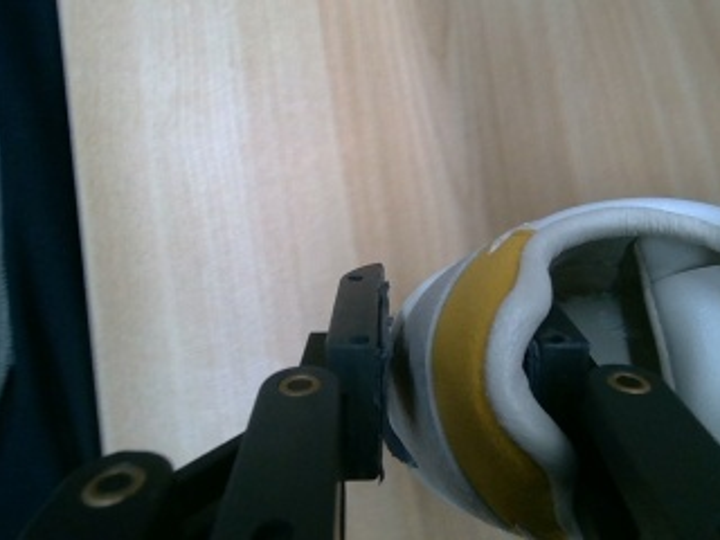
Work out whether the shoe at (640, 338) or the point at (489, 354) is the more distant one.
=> The shoe at (640, 338)
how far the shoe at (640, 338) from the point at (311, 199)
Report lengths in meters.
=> 0.102 meters
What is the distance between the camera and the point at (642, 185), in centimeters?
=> 16.1 centimeters
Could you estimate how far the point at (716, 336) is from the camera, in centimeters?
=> 8.8 centimeters
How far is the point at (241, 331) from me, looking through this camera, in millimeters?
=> 153 millimeters
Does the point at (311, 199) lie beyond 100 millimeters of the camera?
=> Yes
